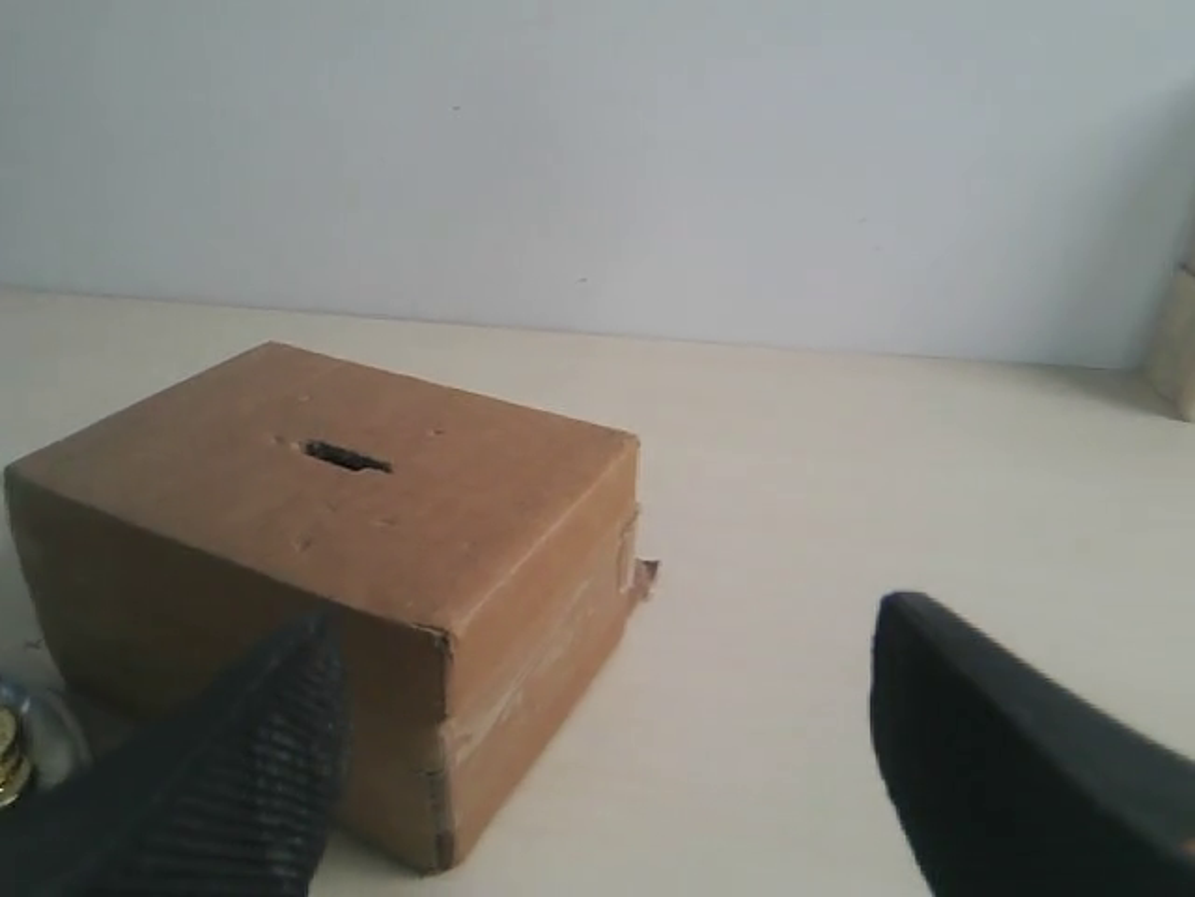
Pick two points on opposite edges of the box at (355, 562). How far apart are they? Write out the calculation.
Real size ≈ 21.8 cm
Endpoints: (97, 424), (586, 686)
Size in pixels = sqrt((586 - 97)^2 + (686 - 424)^2) = 555 px
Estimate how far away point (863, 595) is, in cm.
44.2
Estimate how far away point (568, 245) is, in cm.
67.6
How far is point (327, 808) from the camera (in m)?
0.111
